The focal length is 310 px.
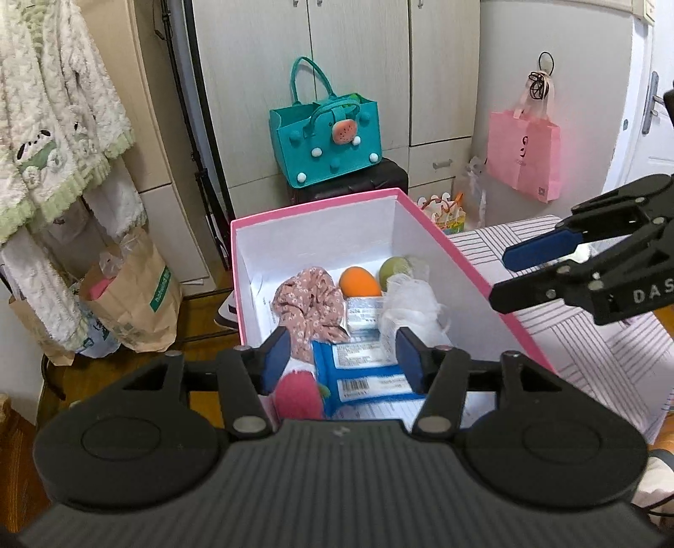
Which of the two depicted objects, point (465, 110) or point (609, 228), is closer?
point (609, 228)

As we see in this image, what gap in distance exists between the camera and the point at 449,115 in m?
1.10

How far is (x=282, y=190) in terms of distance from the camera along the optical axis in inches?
40.38

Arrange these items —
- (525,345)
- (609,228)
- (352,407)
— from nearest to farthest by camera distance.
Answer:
(609,228) < (525,345) < (352,407)

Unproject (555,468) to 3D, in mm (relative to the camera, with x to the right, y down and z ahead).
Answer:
(41, 40, 39)

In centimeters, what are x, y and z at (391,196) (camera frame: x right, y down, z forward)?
(6.2, -7.7, 37.3)

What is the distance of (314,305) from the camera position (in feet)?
1.10

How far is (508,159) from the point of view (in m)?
0.97

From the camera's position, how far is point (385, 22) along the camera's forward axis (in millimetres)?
789

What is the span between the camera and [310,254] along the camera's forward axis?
38.8 centimetres

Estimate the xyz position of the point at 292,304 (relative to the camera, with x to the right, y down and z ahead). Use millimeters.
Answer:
(-49, 46, 324)

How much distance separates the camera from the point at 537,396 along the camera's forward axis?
0.06 m

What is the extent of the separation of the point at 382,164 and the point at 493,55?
67.8 cm

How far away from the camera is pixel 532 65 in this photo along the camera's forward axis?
0.77m

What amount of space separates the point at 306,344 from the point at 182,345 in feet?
3.31

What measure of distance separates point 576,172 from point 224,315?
41.08 inches

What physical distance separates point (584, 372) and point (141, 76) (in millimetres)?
1209

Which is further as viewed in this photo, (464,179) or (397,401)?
(464,179)

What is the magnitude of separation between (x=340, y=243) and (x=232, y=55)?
696 mm

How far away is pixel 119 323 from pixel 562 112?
1514mm

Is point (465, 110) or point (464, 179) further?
point (464, 179)

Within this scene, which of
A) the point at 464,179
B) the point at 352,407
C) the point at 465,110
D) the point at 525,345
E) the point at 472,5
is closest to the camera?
the point at 525,345

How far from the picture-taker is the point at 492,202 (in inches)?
47.78
